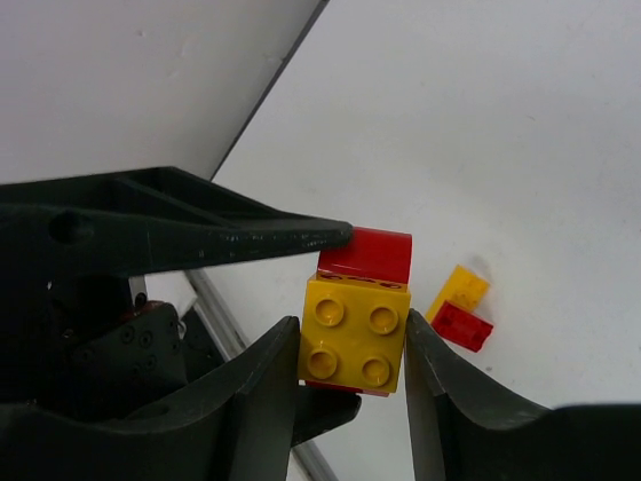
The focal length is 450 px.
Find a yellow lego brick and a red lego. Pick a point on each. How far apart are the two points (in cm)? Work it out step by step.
Yellow lego brick: at (355, 323), depth ≈ 13.7 cm
Red lego: at (453, 323), depth ≈ 41.1 cm
Offset in the image plane ≈ 8.9 cm
Depth offset = 41.1 - 13.7 = 27.4 cm
Straight-line distance = √(offset in the image plane² + depth offset²) = √(8.9² + 27.4²) = 28.8 cm
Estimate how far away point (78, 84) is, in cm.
61.4
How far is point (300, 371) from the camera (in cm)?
13.8
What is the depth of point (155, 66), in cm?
66.1
